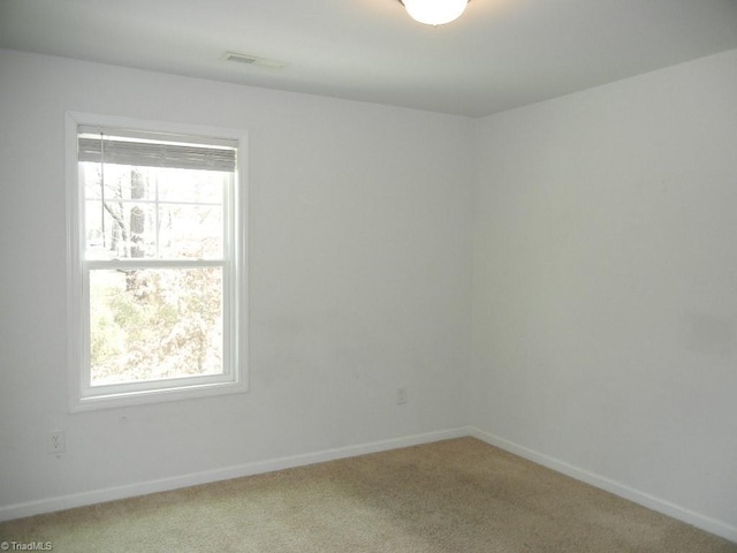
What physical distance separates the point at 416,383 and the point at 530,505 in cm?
125

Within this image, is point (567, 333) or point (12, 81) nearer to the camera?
point (12, 81)

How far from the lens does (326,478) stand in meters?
3.66

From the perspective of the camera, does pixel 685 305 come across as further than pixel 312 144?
No

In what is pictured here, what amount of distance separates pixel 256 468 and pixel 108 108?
2281 millimetres

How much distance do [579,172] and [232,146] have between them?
2.15 m

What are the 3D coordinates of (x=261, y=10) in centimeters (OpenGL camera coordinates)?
(-43, 107, -238)

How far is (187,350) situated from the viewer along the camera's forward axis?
3.60 m

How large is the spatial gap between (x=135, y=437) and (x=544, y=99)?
3.26m

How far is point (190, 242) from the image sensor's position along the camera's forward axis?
3.56 m

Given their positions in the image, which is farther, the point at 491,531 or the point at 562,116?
the point at 562,116

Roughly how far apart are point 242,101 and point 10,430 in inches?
86.8

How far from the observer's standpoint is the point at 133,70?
325 cm

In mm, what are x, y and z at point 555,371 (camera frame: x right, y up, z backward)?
(1222, -620, -3852)

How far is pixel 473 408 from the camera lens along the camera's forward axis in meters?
4.53

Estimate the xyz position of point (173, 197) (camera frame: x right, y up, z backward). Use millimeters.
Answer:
(-1155, 467, -3490)

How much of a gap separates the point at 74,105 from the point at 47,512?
2.15 m

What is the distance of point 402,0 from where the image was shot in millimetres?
2213

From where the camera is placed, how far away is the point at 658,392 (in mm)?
3242

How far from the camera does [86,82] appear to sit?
3.14 meters

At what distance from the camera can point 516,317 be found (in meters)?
4.15
